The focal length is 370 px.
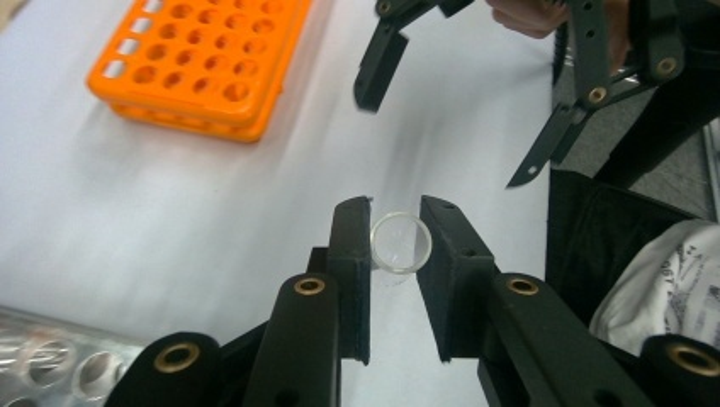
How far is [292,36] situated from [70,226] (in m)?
0.230

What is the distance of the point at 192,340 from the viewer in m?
0.059

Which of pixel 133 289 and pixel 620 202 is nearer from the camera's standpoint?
pixel 133 289

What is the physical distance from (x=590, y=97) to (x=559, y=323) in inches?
4.74

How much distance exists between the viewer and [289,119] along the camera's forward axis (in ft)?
1.027

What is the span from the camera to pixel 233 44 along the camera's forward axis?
11.28 inches

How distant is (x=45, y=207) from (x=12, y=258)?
39 millimetres

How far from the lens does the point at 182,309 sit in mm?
248

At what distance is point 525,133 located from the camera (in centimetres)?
32.3

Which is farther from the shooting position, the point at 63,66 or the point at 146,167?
the point at 63,66

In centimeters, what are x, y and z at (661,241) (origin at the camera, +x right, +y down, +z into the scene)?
(31.2, 3.9, 37.8)

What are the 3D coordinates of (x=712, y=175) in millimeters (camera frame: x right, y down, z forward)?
(1085, -87, 1128)

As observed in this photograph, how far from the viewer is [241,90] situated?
0.270m

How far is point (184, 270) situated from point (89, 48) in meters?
0.234

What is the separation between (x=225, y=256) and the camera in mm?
264

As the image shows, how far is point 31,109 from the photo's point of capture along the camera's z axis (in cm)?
30.1

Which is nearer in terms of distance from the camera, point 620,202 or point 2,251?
point 2,251

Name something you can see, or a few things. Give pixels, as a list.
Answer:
- clear test tube (399, 243)
